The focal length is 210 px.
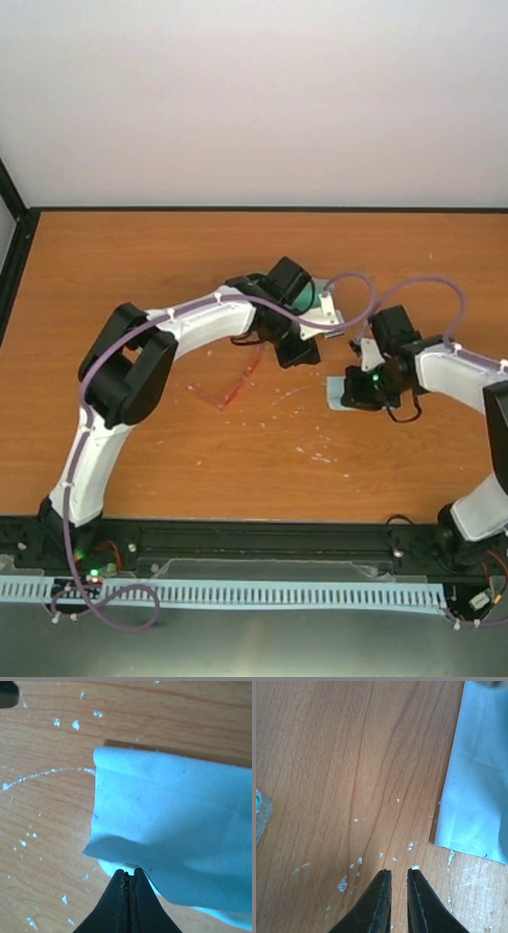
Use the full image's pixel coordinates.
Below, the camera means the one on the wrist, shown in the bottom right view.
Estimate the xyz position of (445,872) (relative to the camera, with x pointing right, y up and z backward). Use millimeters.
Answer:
(39, -41, -125)

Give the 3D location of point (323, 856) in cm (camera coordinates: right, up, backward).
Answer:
(-3.4, -2.9, -12.2)

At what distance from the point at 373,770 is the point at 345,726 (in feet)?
0.11

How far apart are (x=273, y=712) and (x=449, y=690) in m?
0.12

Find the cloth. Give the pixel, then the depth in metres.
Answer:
[492, 786], 0.134 metres

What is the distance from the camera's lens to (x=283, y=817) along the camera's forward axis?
124 millimetres

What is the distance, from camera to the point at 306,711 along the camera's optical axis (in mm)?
134

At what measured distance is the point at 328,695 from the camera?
0.447ft

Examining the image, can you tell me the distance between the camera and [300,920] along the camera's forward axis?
0.12m

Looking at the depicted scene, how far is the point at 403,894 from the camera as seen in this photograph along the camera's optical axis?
122mm

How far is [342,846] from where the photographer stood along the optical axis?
0.405ft

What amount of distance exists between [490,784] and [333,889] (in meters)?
0.12

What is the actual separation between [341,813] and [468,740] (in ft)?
0.32

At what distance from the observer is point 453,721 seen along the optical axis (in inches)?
5.50

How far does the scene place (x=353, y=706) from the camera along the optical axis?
136 millimetres
